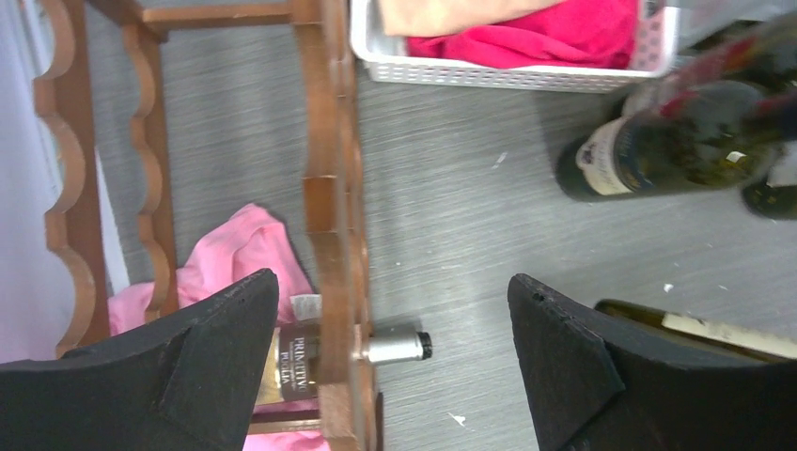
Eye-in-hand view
<question>If the image gets a direction arrow showing which way the bottle at x=693, y=145 must move to reach the gripper, does it point left or right?</question>
<answer>left</answer>
<question>For 'the gripper does not have the bottle at x=693, y=145 on its ___ side' to be inaccurate in the camera view, which word goes in the blank, right or left?</question>
<answer>right</answer>
